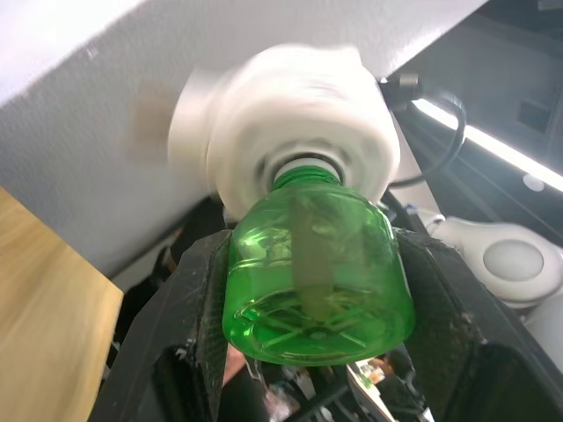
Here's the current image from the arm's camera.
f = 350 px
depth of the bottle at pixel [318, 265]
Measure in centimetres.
7.1 cm.

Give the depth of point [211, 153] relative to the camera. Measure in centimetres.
10.6 cm.

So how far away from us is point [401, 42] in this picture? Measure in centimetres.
91.0 cm.

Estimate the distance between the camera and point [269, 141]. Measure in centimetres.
9.9 cm.

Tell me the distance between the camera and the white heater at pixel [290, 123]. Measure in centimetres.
9.7 cm.

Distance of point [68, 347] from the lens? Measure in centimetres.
34.8 cm.

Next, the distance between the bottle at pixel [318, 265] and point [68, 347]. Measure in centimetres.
37.9 cm.

